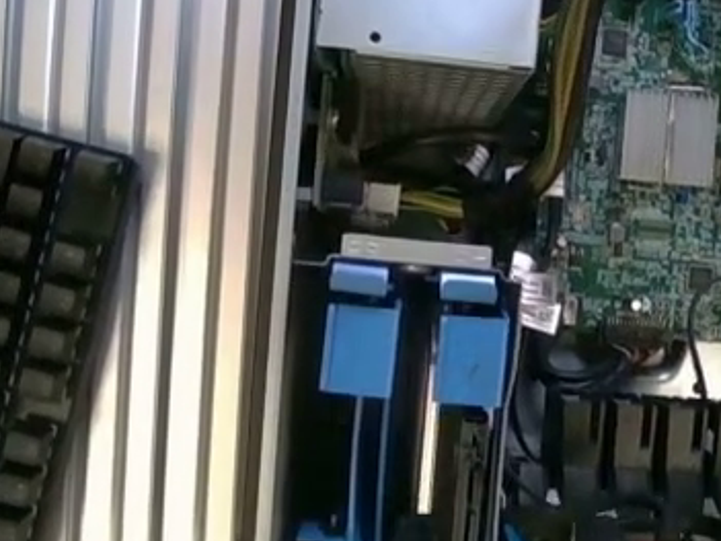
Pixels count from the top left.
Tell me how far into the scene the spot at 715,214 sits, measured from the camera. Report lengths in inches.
14.7 inches

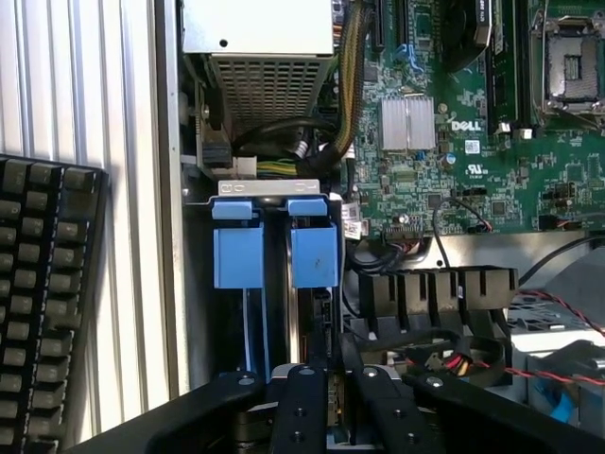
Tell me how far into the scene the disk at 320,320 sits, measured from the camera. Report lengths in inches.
6.8 inches

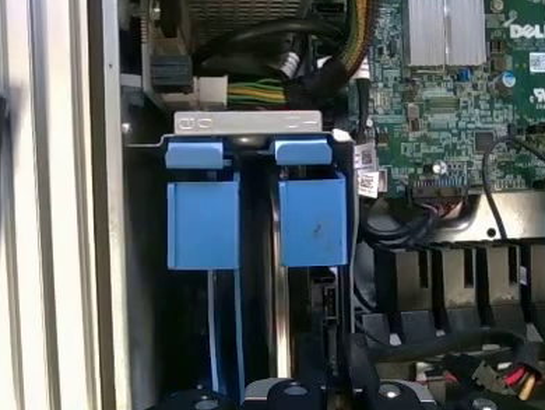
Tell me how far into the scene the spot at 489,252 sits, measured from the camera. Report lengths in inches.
9.4 inches

